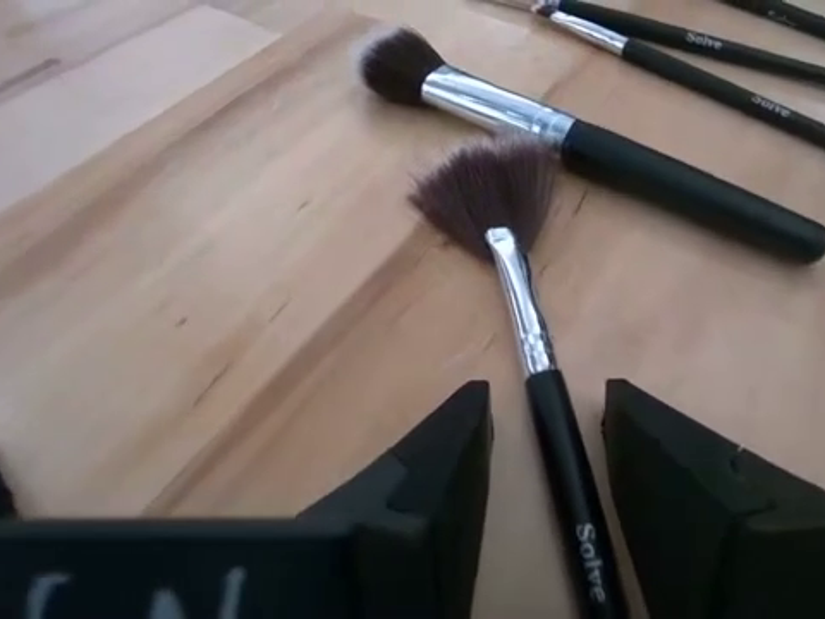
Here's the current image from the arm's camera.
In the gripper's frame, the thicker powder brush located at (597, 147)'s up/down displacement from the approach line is 2 inches up.
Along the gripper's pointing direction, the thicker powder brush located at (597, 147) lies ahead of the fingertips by 2 inches.
